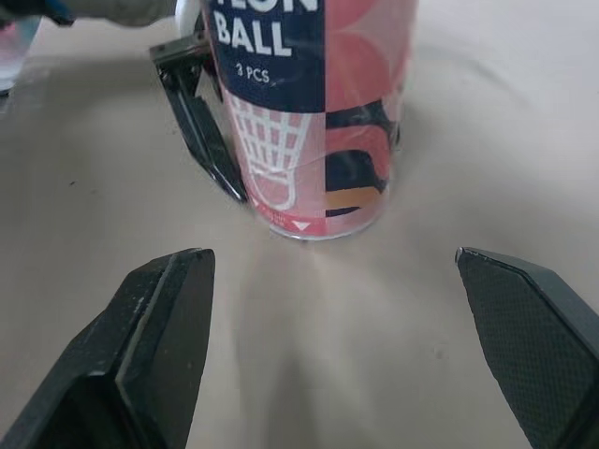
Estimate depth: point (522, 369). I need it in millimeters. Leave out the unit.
73
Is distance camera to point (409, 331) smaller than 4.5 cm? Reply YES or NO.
NO
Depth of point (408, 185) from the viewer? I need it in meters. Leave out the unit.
0.157
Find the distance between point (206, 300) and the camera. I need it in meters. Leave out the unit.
0.090
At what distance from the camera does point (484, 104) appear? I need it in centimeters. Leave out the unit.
19.7
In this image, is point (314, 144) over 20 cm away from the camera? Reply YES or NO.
NO
